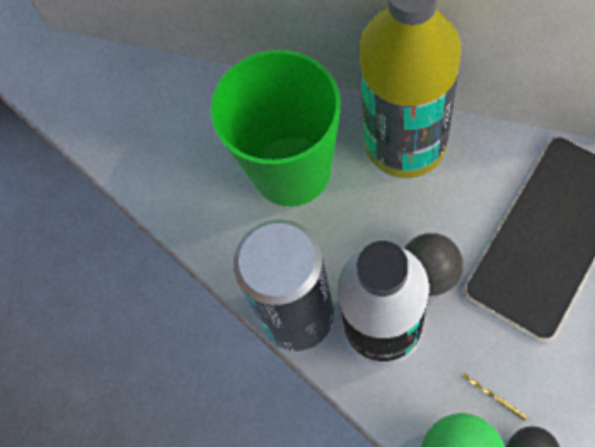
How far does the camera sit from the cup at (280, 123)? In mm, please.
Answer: 661
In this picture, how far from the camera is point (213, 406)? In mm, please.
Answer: 1222
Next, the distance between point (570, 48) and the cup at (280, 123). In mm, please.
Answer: 229
